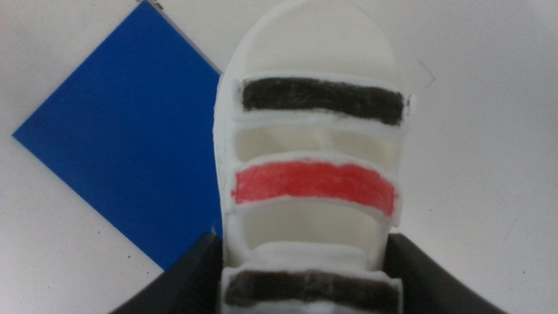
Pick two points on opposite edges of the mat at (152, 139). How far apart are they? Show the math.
Physical size ≈ 10.4 cm
Endpoints: (78, 67), (218, 204)
Apparent size = √((218 − 78)² + (204 − 67)²) = 196 px
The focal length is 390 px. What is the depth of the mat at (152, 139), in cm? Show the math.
Depth = focal length × physical size / apparent size = 390 × 10.4 / 196 = 20.7 cm
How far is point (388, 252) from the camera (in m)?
0.107
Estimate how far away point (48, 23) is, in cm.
20.8
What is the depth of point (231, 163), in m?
0.092
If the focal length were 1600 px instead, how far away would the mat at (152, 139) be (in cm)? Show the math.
Depth = focal length × physical size / apparent size = 1600 × 10.4 / 196 = 84.9 cm
